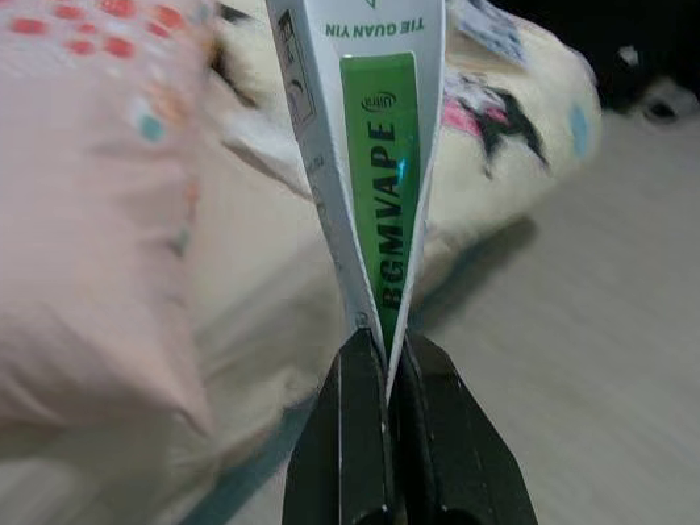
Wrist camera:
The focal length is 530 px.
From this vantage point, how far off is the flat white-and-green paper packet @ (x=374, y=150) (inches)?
4.7 in
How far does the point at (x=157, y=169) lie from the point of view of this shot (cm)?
48.8 cm
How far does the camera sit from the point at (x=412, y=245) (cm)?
11.2 cm
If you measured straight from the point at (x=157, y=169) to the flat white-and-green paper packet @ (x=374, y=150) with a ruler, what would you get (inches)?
16.3 in
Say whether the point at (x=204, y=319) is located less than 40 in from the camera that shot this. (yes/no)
yes
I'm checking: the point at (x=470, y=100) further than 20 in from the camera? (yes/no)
yes
